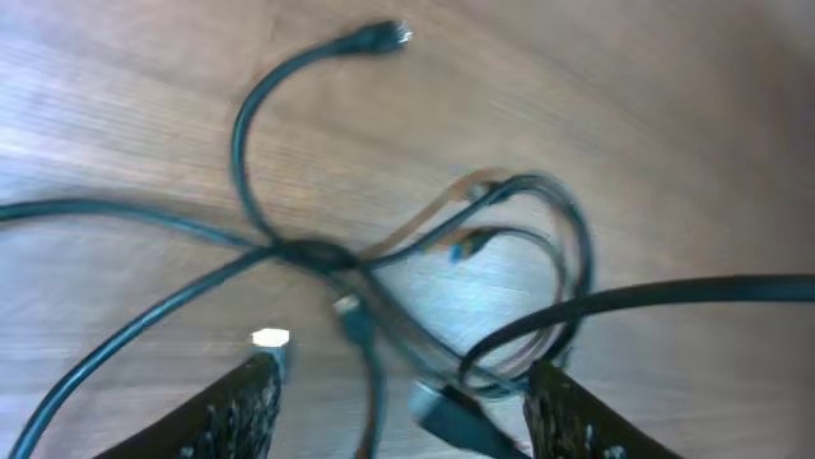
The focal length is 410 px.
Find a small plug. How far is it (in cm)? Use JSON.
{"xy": [380, 37], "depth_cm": 23.3}
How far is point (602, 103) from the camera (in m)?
0.35
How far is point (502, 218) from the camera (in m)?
0.29
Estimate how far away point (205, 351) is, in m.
0.19
